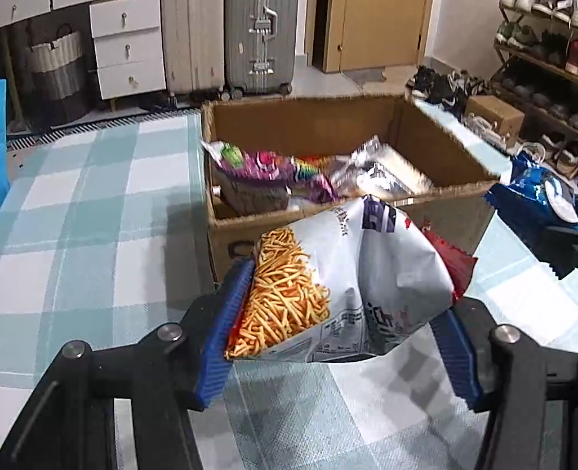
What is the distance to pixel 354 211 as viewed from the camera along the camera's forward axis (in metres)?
0.124

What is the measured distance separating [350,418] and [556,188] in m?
0.184

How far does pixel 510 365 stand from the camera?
71 millimetres

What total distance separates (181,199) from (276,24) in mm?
1409

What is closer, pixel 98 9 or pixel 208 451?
pixel 208 451

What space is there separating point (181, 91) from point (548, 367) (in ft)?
5.790

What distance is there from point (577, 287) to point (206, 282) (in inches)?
13.76

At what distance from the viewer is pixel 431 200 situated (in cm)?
20.3

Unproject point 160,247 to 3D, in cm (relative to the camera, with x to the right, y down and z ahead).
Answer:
(-12.1, 1.5, 31.2)

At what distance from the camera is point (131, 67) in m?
1.403

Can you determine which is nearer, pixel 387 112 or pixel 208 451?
pixel 208 451

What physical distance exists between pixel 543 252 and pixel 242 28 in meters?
1.615

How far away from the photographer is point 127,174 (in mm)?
395

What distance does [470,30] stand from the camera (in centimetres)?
174.3

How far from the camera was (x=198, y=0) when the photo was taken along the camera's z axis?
125.6 centimetres

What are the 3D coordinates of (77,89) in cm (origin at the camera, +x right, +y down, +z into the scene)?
(-111.1, -66.7, 141.6)

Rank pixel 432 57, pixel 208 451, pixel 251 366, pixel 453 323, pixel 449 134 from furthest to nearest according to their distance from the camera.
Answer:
pixel 432 57 > pixel 449 134 > pixel 251 366 > pixel 208 451 > pixel 453 323

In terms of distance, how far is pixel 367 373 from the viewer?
0.737 ft

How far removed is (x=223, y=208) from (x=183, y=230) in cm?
12.4

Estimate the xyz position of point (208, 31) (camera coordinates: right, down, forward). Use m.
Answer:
(-0.406, -0.912, 1.374)

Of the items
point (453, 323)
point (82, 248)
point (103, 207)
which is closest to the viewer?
point (453, 323)

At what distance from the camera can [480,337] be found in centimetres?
8.7
